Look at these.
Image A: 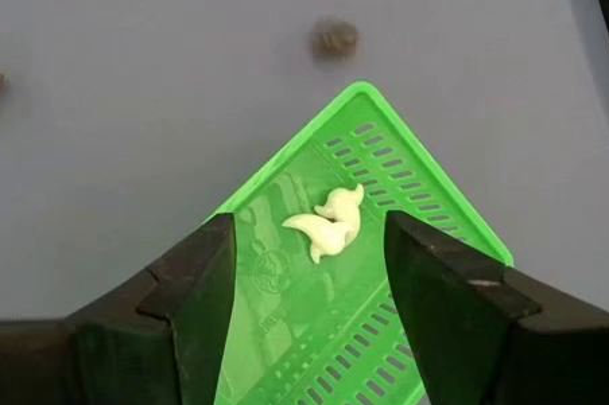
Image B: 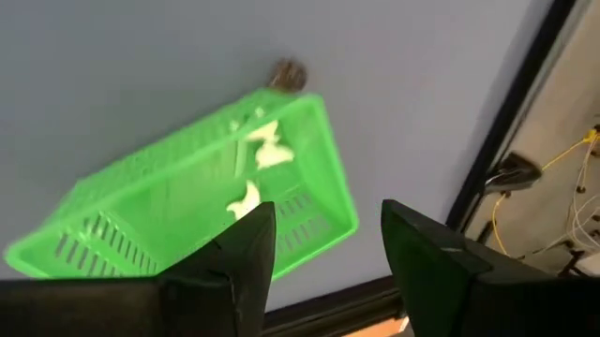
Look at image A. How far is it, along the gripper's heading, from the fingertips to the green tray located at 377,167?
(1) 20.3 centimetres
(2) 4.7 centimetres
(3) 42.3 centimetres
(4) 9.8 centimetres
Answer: 4
